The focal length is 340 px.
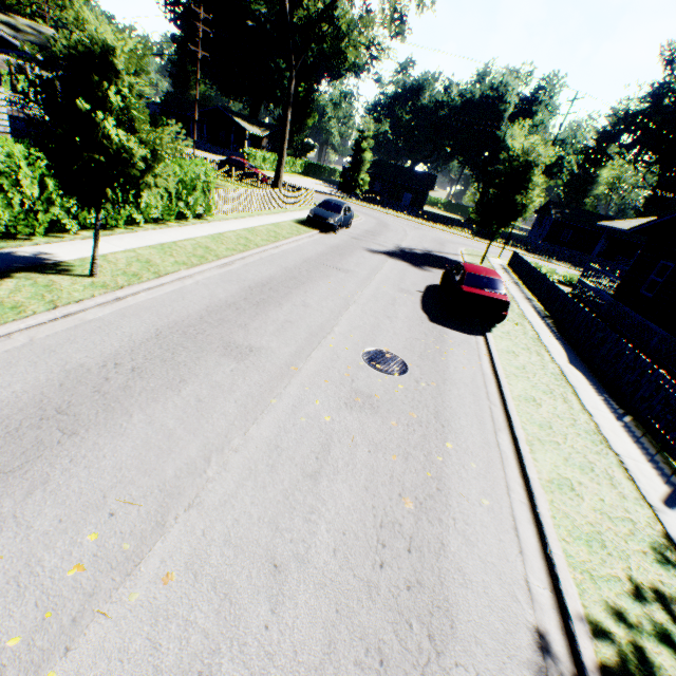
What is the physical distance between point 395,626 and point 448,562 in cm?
105

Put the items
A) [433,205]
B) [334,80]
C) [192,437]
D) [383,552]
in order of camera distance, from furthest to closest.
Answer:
[433,205]
[334,80]
[192,437]
[383,552]

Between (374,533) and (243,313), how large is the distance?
5886mm

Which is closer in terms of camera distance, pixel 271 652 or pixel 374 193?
pixel 271 652

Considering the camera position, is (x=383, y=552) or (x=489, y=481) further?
(x=489, y=481)

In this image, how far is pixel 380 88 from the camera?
7062cm

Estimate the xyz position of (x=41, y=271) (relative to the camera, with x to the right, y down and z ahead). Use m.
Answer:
(-6.52, -1.45, 7.44)

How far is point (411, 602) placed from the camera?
3555 millimetres

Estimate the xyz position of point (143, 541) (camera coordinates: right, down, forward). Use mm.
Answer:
(-1973, 2058, 3422)

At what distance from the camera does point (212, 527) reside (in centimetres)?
371

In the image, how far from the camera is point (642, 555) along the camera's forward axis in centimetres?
473

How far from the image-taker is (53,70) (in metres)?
5.73

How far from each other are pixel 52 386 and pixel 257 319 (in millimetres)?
4149

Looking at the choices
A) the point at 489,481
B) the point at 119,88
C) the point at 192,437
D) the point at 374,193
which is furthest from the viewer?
the point at 374,193

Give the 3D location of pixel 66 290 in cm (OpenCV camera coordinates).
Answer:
(-564, -97, 701)

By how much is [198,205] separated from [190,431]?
12465 millimetres

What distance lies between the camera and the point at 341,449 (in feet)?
17.0

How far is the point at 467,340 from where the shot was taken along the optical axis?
1054 cm

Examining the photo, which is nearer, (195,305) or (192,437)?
(192,437)

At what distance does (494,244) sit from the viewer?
38.1 m

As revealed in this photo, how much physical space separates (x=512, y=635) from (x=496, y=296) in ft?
31.5

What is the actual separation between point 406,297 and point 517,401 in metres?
6.15

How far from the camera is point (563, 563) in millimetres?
4297
